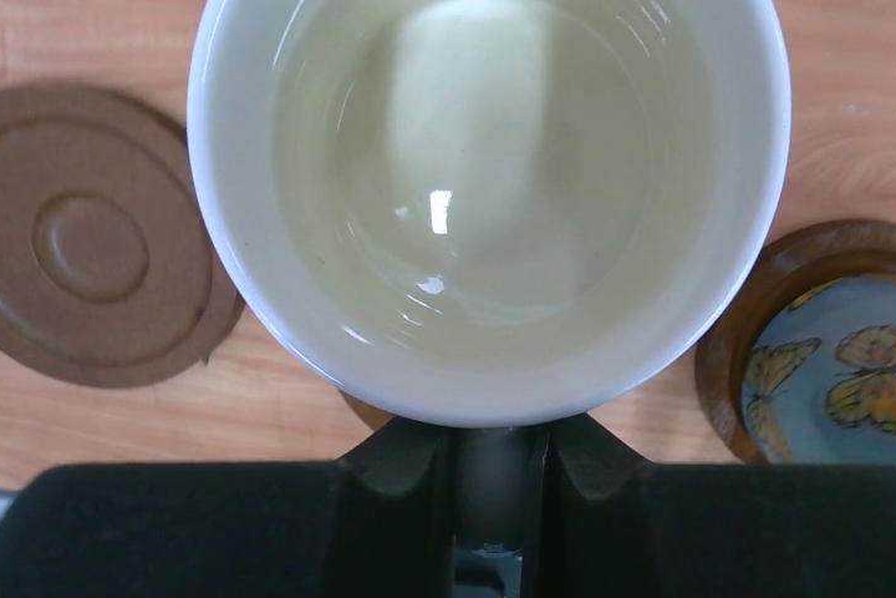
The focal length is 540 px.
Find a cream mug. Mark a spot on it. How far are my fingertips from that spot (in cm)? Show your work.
Where the fingertips would meet: pixel (501, 371), depth ≈ 14.9 cm
Cream mug: pixel (488, 167), depth ≈ 14.6 cm
Forward = object depth - fingertip depth = 14.6 - 14.9 = -0.3 cm
Right of the fingertips ≈ -0.3 cm
Down from the fingertips ≈ -5.6 cm
Distance = sqrt(forward^2 + right^2 + down^2) = sqrt((-0.3)^2 + (-0.3)^2 + (-5.6)^2) = 5.6 cm
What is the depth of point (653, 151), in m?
0.124
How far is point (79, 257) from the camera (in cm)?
19.2
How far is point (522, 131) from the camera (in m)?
0.143
